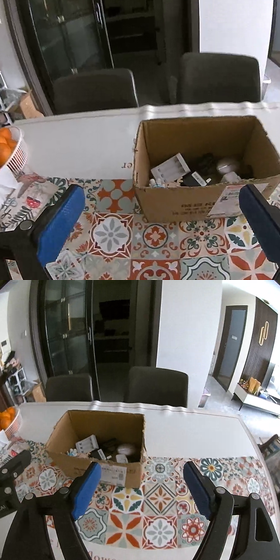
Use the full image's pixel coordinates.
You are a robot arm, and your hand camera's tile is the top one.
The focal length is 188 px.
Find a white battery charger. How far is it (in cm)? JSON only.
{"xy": [170, 167], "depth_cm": 40.1}
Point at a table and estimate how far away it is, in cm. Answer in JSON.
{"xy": [79, 139], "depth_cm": 56.7}
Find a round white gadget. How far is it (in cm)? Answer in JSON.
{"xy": [228, 166], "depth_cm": 40.0}
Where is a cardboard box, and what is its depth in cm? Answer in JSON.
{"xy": [206, 166], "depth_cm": 40.6}
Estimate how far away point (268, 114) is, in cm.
58.9
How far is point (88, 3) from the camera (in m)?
1.125
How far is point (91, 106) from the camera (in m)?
0.712
